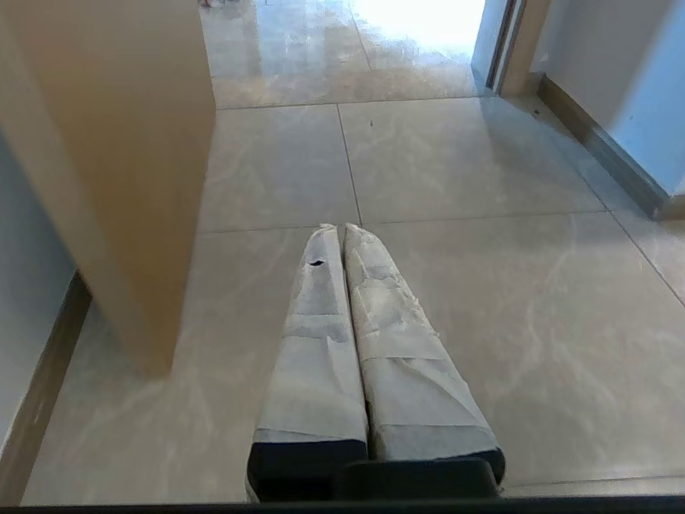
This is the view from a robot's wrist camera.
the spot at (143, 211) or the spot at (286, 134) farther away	The spot at (286, 134)
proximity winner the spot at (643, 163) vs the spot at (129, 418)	The spot at (129, 418)
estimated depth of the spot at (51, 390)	75.8 cm
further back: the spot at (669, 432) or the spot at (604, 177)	The spot at (604, 177)
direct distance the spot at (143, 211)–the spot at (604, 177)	118.2 cm
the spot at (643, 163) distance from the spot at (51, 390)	140.5 cm
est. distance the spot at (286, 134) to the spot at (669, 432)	115.2 cm
